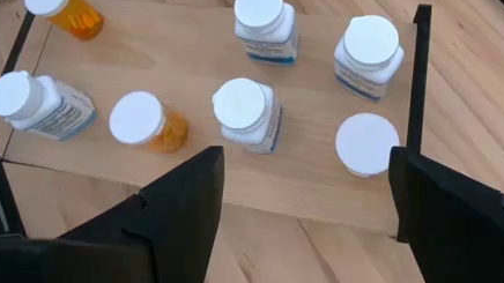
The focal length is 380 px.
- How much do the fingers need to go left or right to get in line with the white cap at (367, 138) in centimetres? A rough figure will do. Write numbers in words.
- right: six centimetres
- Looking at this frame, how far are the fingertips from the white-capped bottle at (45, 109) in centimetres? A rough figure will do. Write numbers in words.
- thirty centimetres
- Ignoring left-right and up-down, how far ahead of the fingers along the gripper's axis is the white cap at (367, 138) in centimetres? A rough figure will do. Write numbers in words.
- fifteen centimetres
